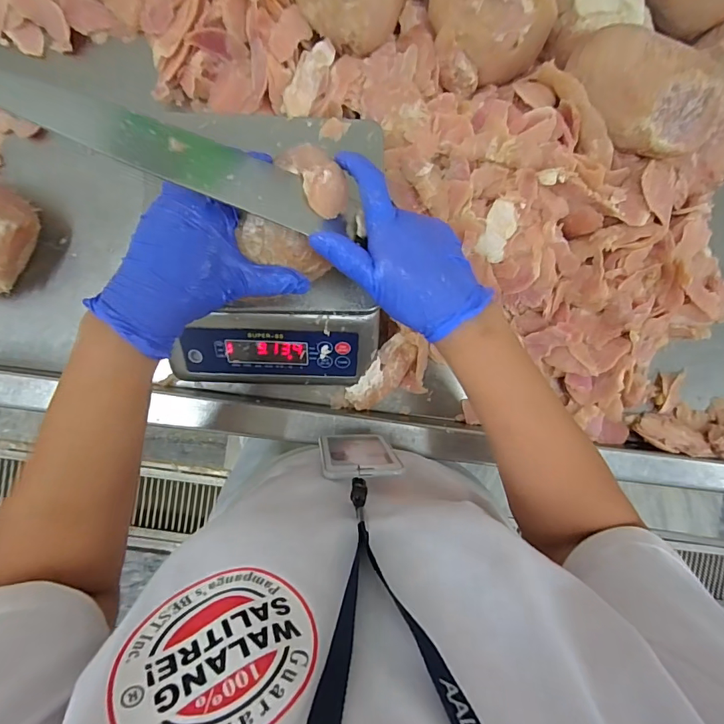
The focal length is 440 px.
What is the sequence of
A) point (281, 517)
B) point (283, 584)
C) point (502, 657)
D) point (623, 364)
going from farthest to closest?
point (623, 364), point (281, 517), point (283, 584), point (502, 657)

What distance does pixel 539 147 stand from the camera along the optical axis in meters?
0.456

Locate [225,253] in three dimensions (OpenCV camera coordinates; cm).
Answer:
(-9.5, -7.7, 31.1)

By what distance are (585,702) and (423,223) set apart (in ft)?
0.952

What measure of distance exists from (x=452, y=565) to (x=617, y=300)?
1.265 feet

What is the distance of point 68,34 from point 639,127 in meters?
0.625

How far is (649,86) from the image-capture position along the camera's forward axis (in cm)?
39.7

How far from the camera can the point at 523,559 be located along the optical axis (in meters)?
0.255

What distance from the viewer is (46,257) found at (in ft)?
1.701

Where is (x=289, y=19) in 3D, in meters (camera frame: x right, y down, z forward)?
(-0.075, -0.363, 0.461)

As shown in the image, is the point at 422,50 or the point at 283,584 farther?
the point at 422,50

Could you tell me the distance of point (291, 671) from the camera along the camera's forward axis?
0.183m

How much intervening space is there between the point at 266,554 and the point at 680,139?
1.741 ft

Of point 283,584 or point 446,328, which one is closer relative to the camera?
point 283,584

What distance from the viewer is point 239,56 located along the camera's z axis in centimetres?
49.5

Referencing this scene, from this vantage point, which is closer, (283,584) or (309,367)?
(283,584)

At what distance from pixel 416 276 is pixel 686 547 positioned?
5.668ft

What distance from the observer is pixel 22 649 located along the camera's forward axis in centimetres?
23.0

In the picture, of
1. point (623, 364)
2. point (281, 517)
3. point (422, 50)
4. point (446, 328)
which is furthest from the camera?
point (623, 364)

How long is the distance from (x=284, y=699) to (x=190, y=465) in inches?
51.13

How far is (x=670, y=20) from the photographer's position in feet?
1.679

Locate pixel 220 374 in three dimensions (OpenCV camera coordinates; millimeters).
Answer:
(-156, 12, 497)

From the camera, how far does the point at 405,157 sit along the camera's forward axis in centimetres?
46.7
